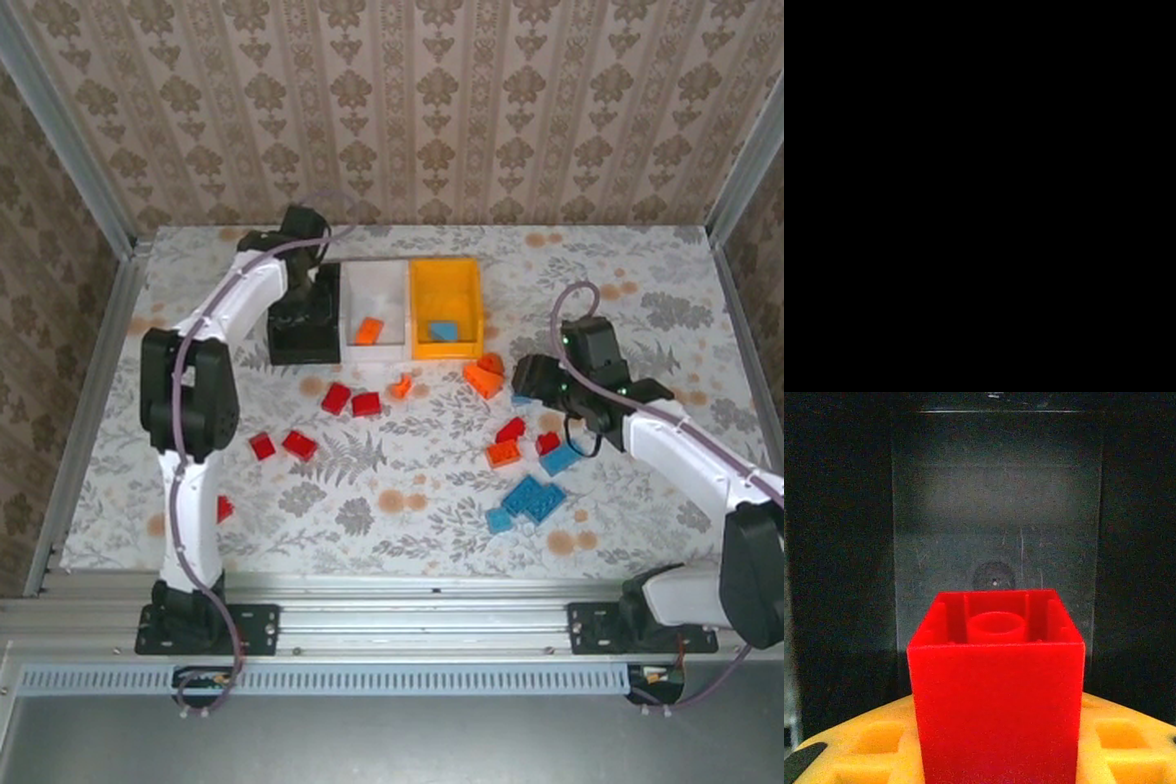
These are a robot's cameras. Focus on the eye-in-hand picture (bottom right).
Straight-line distance, the black bin at (999, 514) to the red brick at (995, 695): 10.8 centimetres.
The range from the camera to the black bin at (999, 514) is 15.0 centimetres.
The camera is separated from point (822, 610) by 9.6 centimetres.
The camera is separated from point (910, 612) by 16.0 centimetres.
The camera's distance to point (797, 567) comes out to 8.5 centimetres.
